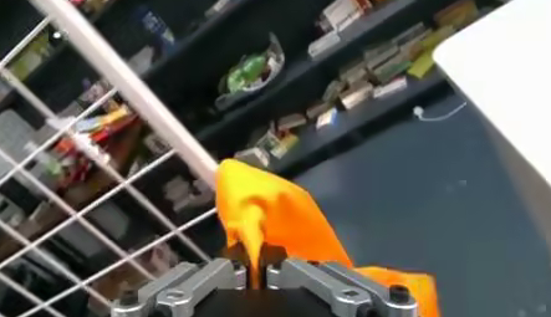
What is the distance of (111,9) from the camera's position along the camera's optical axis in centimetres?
174.5

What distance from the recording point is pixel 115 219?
2343mm

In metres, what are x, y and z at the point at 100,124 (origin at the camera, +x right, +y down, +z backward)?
(-0.661, -0.126, -1.479)

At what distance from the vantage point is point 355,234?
5.354ft

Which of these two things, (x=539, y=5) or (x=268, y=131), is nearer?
(x=539, y=5)

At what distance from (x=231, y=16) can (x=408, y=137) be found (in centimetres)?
92.0

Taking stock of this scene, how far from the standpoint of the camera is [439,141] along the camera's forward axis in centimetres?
170.8

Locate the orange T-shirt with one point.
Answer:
(281, 233)

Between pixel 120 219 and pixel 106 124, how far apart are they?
41.63 inches

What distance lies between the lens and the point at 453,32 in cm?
181.6

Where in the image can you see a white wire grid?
[66, 35]

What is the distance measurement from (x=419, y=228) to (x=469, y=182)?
23.4 centimetres

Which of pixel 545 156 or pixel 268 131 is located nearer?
pixel 545 156

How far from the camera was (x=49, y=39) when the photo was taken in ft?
5.508

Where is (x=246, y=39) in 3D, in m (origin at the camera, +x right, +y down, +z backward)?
(-0.133, -0.535, -1.840)

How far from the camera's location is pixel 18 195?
1666mm

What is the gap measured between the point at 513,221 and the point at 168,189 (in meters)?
1.600

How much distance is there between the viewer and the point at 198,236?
2.147 meters

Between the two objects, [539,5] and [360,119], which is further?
[360,119]
